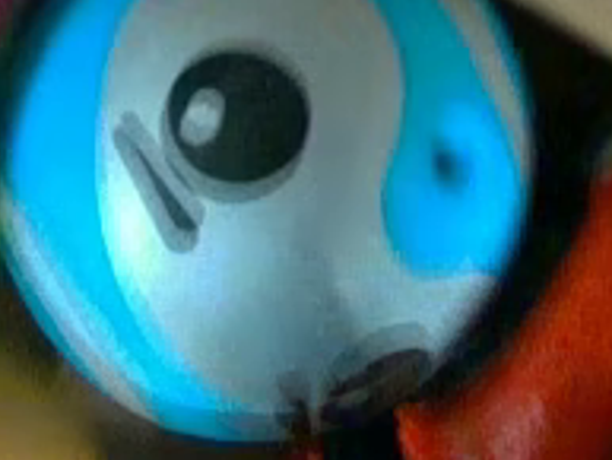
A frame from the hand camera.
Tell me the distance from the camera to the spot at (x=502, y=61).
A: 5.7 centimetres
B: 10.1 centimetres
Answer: B
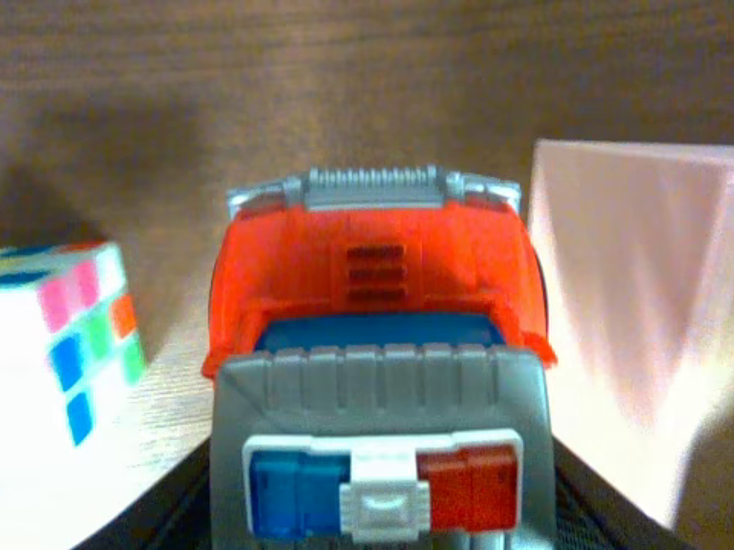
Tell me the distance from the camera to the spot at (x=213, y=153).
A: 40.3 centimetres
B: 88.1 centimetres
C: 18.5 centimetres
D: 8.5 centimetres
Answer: C
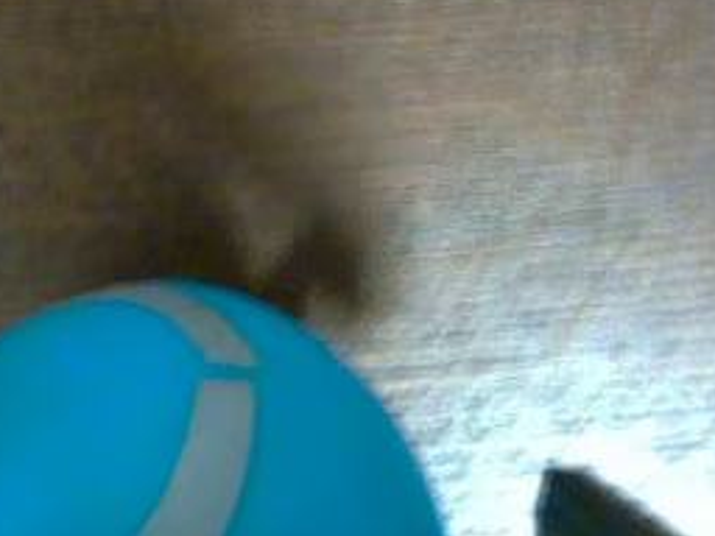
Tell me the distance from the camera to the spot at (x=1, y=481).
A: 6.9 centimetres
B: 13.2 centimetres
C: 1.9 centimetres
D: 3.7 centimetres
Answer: A
